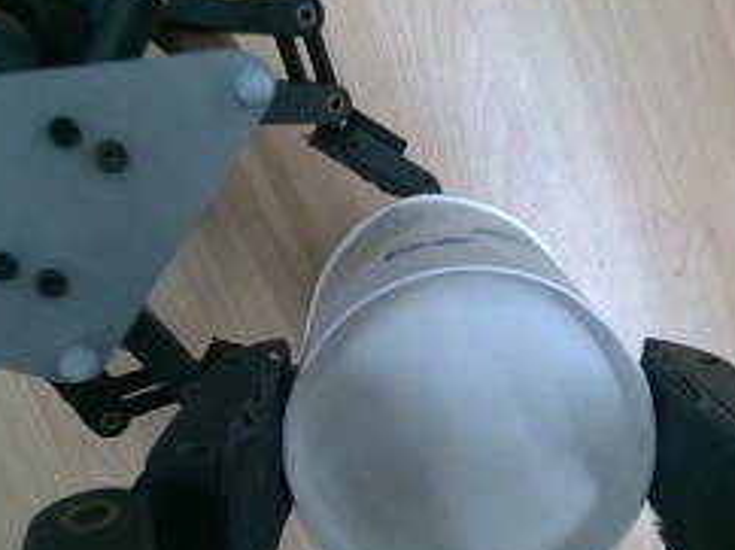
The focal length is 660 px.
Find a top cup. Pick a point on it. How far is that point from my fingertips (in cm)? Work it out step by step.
Where the fingertips would meet: pixel (458, 387), depth ~ 11.2 cm
Top cup: pixel (469, 442), depth ~ 9.0 cm
Forward = object depth - fingertip depth = 9.0 - 11.2 = -2.2 cm
Right of the fingertips ~ 0.0 cm
Down from the fingertips ~ 0.6 cm
Straight-line distance = sqrt(forward**2 + right**2 + down**2) = sqrt((-2.2)**2 + 0.0**2 + 0.6**2) = 2.3 cm
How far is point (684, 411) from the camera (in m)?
0.086
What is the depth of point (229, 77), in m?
0.101
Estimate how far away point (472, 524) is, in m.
0.092
